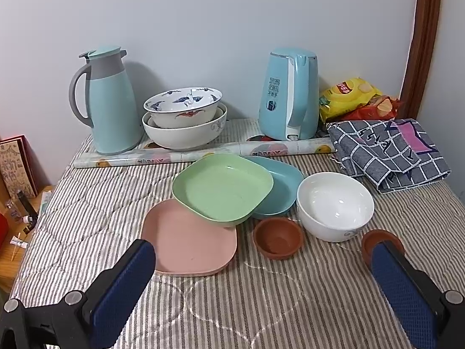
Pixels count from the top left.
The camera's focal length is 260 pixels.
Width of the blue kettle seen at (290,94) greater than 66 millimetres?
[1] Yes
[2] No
1
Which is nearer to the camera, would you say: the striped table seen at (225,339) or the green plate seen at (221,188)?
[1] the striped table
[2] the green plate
1
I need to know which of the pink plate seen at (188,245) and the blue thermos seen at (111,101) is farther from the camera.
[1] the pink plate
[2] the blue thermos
2
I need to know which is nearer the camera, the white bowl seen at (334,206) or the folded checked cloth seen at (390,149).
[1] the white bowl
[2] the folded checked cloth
1
